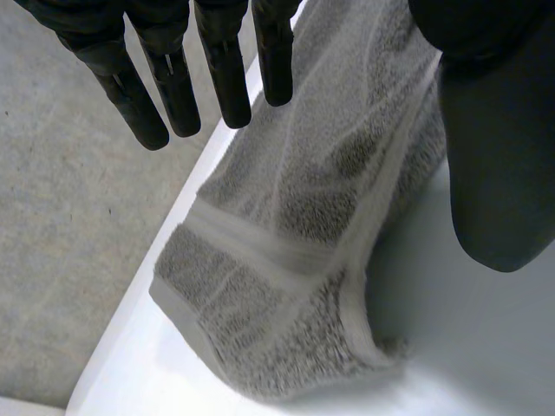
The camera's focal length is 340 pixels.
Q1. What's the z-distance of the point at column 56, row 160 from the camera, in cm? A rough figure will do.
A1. 61

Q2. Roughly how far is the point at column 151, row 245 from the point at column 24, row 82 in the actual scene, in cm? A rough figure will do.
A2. 36

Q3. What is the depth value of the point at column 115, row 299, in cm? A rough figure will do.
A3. 66

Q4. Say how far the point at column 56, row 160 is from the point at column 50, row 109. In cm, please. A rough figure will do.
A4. 9

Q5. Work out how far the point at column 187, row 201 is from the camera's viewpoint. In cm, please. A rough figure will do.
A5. 63

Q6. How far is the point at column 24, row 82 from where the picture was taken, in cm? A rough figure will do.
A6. 58

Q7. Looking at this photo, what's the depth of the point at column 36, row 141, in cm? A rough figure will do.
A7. 59

